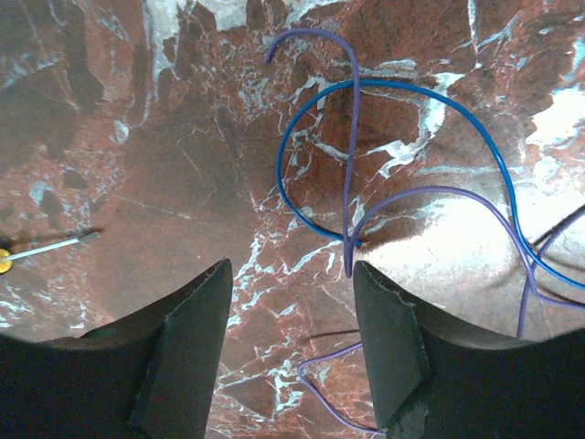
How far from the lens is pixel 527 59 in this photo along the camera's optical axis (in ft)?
0.353

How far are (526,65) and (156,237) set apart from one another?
168 mm

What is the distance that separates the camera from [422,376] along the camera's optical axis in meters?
0.069

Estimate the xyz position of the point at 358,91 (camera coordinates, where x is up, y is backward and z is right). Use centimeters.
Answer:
(4.5, -12.4, 2.3)

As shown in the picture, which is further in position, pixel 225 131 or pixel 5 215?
pixel 5 215

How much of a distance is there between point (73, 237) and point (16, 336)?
136mm

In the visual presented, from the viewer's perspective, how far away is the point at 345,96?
126 millimetres

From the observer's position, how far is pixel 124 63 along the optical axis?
0.455ft

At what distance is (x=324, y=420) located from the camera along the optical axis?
22.7 centimetres

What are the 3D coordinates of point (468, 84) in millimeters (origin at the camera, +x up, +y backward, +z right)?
(44, -115, 57)

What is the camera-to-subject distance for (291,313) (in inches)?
7.30

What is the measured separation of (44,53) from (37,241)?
0.366ft

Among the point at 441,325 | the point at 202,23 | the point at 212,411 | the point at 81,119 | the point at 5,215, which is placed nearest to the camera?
the point at 441,325

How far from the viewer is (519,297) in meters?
0.149

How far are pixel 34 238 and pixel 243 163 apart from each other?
0.145 m

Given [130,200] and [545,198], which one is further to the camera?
[130,200]

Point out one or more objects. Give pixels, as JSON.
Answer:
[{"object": "wires", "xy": [402, 174]}]

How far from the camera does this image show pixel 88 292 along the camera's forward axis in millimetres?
218
